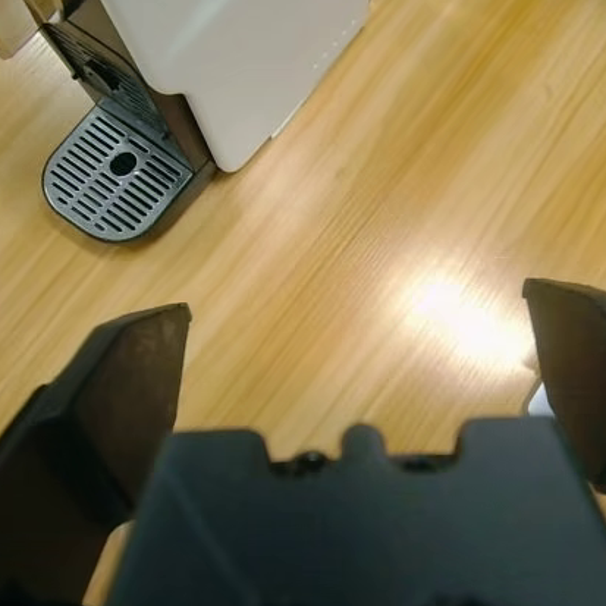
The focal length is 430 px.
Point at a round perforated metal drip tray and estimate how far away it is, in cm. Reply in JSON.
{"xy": [112, 182], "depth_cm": 29.5}
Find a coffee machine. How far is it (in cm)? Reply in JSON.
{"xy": [197, 55], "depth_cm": 21.3}
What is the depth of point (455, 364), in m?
0.324
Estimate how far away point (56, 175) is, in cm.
29.4
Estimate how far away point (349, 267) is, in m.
0.327
